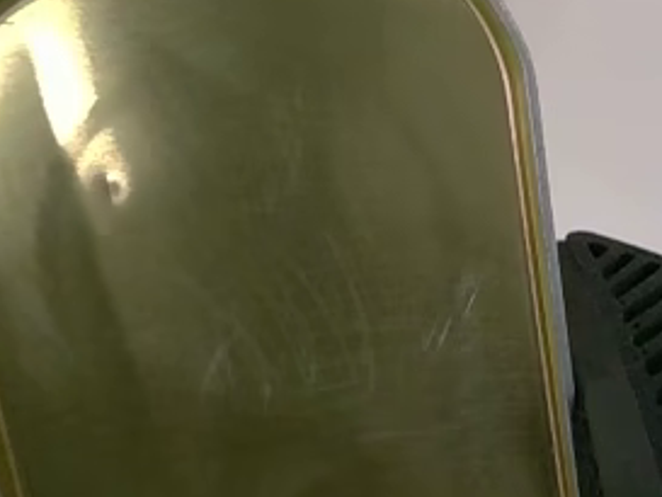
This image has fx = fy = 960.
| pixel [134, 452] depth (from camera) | 88 mm |
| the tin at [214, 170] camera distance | 85 mm |
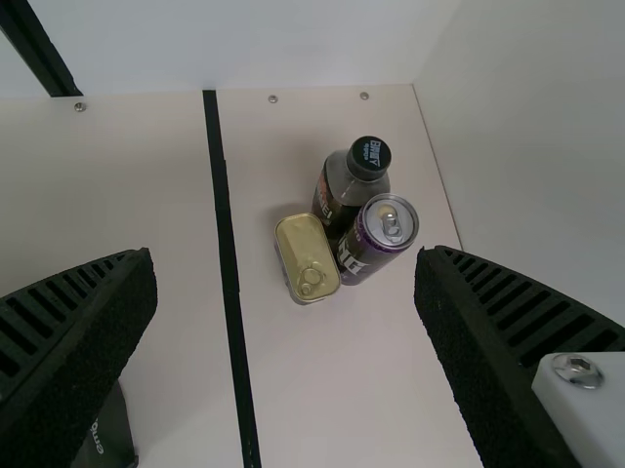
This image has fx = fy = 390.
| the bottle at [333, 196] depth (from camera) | 390 mm |
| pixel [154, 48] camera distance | 459 mm |
